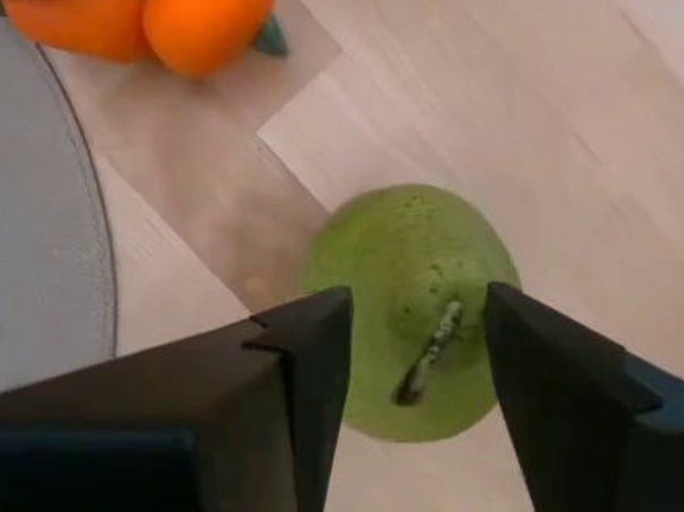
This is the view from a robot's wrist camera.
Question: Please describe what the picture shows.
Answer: A black two-fingered gripper is positioned over a green pear on a light wooden surface, with orange objects and the edge of a round grey item nearby.

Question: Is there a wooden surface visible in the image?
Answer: Yes, there is.

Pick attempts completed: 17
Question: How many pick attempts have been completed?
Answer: 17 pick attempts.

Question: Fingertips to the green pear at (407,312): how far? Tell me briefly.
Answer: Measured at the fingertips, my distance to the green pear at (407,312) is 2 mm.

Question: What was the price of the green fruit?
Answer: The photo cannot show that.

